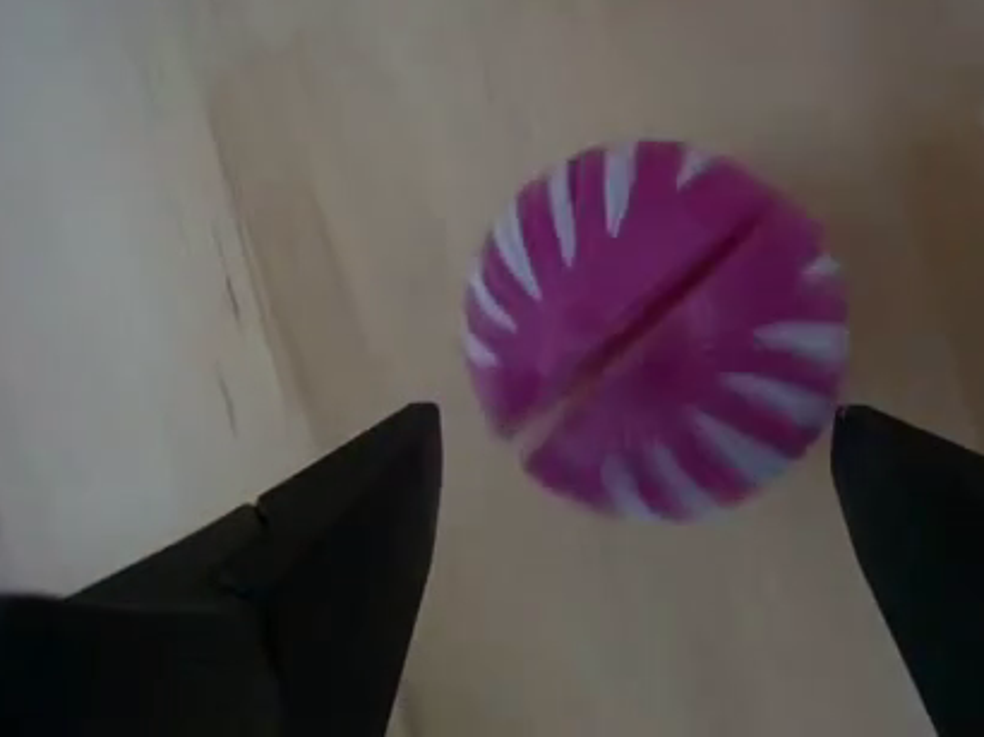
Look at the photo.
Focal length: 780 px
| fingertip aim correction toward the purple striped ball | 0.2 centimetres to the right; 2.0 centimetres up. |
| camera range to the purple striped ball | 9.6 centimetres. |
